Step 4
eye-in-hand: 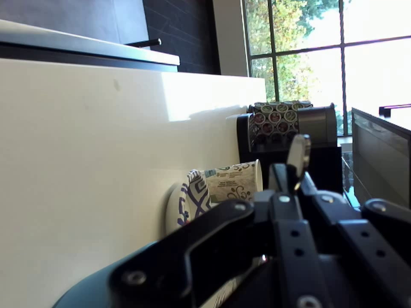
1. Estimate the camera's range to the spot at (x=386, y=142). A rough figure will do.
145 centimeters
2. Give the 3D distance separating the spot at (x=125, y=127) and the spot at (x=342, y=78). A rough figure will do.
420 centimeters
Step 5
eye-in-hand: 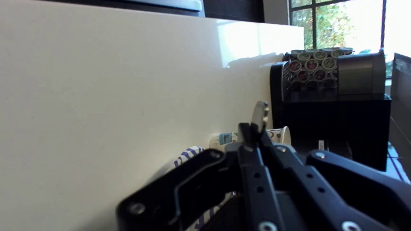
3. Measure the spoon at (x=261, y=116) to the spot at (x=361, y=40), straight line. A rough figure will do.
416 centimeters
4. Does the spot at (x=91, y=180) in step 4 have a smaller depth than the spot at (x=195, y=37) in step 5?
Yes
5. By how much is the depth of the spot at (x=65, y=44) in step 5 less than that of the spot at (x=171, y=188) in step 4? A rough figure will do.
30 centimeters
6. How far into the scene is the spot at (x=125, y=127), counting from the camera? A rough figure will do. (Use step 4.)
35 centimeters
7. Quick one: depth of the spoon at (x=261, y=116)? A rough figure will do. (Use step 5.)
15 centimeters
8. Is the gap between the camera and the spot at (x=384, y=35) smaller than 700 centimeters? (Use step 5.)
Yes
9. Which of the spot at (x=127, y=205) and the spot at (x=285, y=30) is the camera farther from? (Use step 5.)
The spot at (x=285, y=30)
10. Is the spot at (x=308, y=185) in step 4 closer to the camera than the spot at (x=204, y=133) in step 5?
Yes
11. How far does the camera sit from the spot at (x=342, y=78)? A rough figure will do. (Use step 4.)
398 centimeters
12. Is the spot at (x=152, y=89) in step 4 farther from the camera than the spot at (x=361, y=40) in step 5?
No
